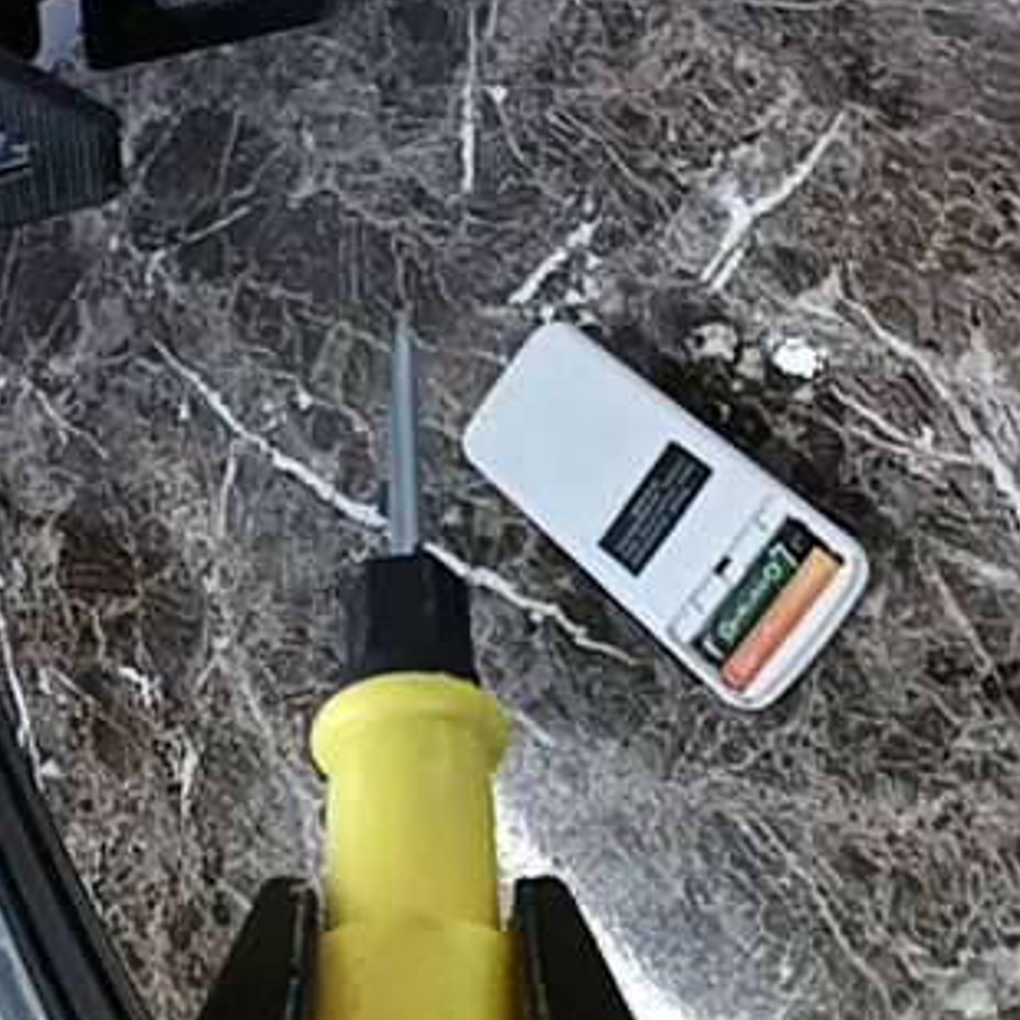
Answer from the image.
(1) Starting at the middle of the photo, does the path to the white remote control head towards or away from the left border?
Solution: away from
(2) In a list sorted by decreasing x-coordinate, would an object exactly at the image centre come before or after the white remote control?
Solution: after
